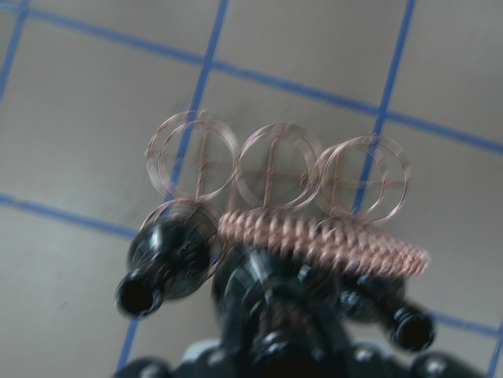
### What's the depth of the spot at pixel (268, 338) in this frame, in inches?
4.7

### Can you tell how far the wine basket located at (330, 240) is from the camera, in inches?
6.1

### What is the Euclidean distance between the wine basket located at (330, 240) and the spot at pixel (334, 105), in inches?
13.9

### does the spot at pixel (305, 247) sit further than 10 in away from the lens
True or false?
false

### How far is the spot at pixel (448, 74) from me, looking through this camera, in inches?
18.9

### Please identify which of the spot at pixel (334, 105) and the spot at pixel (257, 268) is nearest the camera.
spot at pixel (257, 268)

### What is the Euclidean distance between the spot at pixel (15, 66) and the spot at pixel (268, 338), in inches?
19.9

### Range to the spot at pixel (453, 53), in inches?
18.9

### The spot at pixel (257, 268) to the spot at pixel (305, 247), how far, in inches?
1.5

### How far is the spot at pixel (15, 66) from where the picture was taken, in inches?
18.1

